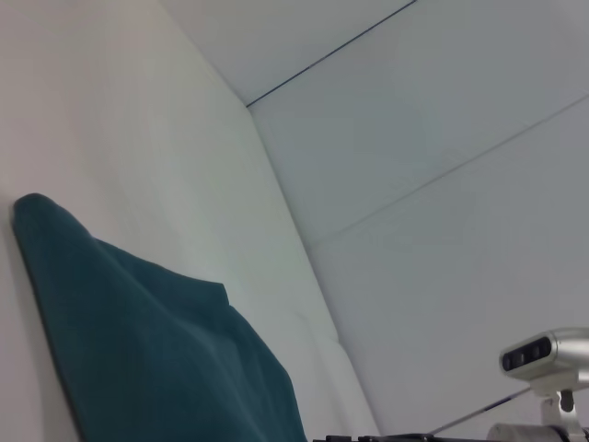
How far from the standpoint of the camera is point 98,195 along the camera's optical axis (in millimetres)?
437

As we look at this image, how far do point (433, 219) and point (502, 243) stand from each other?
12.0cm

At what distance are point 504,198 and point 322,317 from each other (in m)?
0.359

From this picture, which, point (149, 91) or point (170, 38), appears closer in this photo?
point (149, 91)

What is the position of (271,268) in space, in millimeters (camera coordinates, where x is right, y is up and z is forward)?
(-23, -61, 783)

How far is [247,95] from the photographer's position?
120.3 centimetres

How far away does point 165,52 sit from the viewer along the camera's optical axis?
0.835m

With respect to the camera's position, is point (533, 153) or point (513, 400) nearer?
point (513, 400)

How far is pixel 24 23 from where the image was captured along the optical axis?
46.9cm

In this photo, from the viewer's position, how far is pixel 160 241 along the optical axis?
1.628ft

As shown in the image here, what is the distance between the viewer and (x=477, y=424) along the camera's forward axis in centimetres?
82.3

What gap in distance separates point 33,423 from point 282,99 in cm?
101.1

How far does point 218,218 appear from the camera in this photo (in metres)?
0.676

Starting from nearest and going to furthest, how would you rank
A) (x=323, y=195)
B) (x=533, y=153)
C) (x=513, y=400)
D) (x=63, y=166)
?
(x=63, y=166) < (x=513, y=400) < (x=533, y=153) < (x=323, y=195)

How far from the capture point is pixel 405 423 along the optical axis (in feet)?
2.845

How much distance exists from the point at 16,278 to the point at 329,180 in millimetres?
824

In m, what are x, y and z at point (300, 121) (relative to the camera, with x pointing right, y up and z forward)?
(0.025, 0.217, 1.166)

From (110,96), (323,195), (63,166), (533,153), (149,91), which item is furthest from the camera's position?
(323,195)

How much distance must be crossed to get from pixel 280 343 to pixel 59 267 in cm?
36.7

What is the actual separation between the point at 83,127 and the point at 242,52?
0.689 metres

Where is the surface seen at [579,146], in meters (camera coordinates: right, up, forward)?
(0.467, 0.126, 0.910)

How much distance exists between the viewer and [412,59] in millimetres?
1100
